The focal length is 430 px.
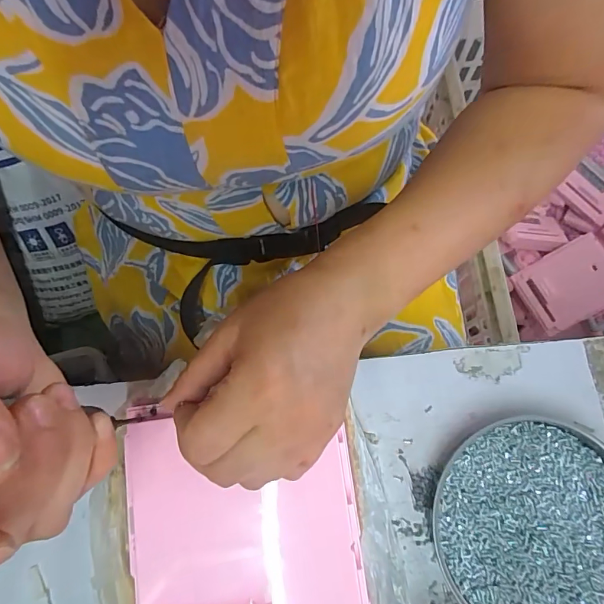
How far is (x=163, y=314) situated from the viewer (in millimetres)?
384

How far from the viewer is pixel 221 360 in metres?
0.224

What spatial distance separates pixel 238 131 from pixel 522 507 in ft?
0.926

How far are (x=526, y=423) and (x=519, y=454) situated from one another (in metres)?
0.022

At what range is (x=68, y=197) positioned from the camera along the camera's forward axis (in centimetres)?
73.3

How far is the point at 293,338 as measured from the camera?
20.0 cm

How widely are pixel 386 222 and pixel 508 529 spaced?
0.709ft

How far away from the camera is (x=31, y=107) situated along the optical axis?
186 mm

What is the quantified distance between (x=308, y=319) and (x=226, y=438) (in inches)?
2.63

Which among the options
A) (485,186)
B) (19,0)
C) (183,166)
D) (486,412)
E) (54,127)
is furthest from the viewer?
(486,412)

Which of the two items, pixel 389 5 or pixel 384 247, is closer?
pixel 389 5

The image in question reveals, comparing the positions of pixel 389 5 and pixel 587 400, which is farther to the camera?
pixel 587 400

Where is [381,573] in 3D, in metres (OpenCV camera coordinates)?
(0.048, 0.164, 0.249)

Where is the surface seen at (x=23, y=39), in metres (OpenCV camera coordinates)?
(-0.104, -0.098, 0.167)

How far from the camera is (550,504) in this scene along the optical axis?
26.7 centimetres

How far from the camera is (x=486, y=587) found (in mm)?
259

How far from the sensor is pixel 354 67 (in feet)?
0.618

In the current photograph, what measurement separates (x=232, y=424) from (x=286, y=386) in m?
0.029

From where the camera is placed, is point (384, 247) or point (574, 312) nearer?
point (384, 247)

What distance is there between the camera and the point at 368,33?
0.180 meters

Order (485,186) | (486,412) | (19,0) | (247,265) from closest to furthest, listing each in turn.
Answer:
1. (19,0)
2. (485,186)
3. (486,412)
4. (247,265)

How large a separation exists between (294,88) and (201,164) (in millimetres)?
59

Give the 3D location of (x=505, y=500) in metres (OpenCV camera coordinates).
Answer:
(0.134, 0.131, 0.274)
